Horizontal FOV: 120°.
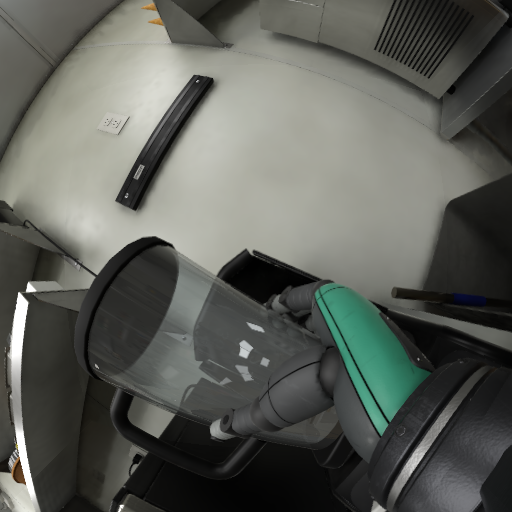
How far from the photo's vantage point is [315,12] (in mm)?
432

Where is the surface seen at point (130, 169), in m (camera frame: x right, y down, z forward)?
(-0.353, -0.243, 0.594)

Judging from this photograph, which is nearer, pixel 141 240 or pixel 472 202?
pixel 141 240

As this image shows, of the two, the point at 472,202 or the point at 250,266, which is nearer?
the point at 250,266

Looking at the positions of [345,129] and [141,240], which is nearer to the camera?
[141,240]

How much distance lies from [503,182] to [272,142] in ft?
1.855

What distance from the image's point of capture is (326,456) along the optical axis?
5.13 inches

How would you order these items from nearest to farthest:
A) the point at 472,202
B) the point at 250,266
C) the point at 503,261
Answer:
the point at 250,266 → the point at 472,202 → the point at 503,261

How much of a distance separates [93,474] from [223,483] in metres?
0.915

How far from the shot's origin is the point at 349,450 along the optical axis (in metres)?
0.127

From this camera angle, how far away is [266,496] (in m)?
0.202

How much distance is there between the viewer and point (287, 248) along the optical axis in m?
0.553

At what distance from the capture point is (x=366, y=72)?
576 millimetres

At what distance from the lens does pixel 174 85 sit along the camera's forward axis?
609mm

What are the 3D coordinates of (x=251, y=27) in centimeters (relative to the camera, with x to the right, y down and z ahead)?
(-1.6, -83.7, 61.5)

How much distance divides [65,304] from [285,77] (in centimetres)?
79.6

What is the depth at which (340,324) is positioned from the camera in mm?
97

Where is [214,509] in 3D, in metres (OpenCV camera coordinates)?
(-0.045, 0.277, 0.160)

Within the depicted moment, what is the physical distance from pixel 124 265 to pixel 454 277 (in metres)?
0.711

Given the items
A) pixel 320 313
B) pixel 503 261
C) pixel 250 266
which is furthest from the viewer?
pixel 503 261

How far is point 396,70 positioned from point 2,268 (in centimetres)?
135.6

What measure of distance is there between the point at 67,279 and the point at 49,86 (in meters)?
1.010

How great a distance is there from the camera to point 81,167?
0.610 metres
